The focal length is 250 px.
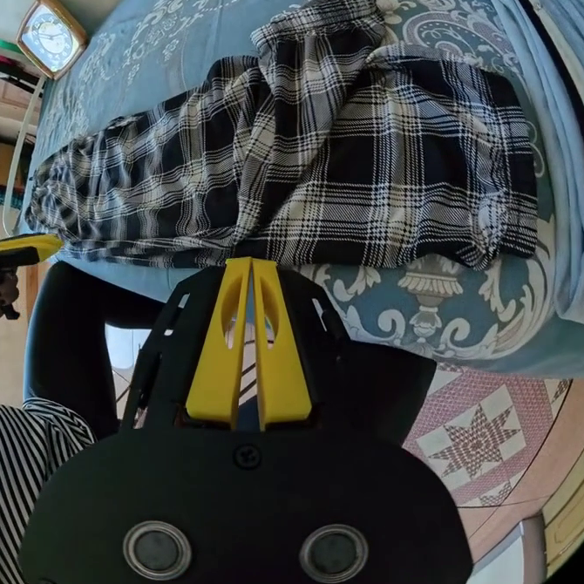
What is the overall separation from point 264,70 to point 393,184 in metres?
0.181

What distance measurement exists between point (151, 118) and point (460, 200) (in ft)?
1.376

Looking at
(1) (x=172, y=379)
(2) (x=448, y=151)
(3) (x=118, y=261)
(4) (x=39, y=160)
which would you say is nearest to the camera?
(1) (x=172, y=379)

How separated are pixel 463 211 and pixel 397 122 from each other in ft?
0.304

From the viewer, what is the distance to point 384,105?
17.7 centimetres

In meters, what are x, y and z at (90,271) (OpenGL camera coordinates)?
(-0.408, 0.036, -0.392)

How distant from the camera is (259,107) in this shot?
0.686 feet

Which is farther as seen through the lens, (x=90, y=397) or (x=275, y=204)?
(x=90, y=397)

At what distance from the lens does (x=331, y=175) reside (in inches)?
7.85

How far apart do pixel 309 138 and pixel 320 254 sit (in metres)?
0.106

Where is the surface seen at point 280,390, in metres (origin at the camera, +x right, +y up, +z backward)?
(-0.003, -0.028, -0.069)

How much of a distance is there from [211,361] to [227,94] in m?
0.288

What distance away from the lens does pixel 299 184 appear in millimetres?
208

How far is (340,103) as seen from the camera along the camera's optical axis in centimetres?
18.3

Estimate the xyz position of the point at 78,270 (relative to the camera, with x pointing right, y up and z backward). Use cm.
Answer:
(-51.3, 4.3, -44.9)

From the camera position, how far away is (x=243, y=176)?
214 millimetres

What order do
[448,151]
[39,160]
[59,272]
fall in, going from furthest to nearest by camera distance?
[39,160], [59,272], [448,151]

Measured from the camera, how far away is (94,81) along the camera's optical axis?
40.1 centimetres

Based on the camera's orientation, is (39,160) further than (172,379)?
Yes

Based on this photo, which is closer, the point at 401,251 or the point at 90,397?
the point at 401,251

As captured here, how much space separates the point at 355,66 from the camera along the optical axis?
0.167 m

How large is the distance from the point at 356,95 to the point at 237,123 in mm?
134

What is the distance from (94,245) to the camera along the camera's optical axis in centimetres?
33.1
